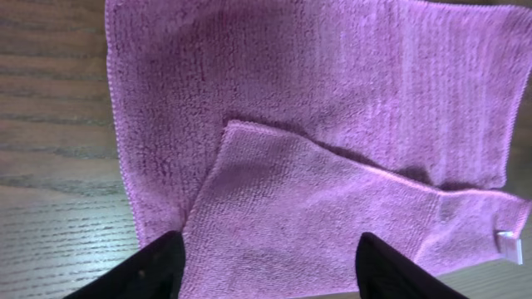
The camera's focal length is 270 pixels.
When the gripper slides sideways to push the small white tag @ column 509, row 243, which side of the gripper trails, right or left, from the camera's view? left
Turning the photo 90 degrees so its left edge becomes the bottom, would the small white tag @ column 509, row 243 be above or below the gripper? above
